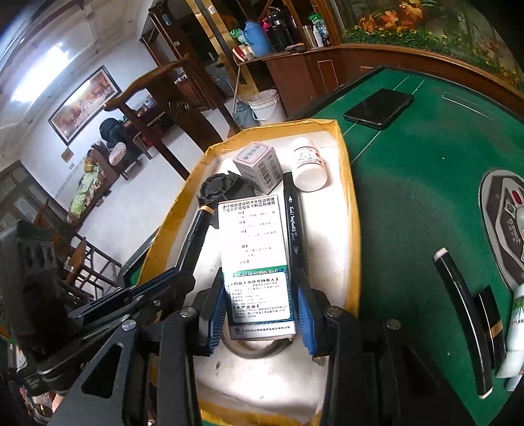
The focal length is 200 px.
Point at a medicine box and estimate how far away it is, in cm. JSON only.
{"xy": [255, 262], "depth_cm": 9.9}
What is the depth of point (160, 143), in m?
0.588
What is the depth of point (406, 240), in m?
0.141
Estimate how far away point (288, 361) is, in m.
0.122
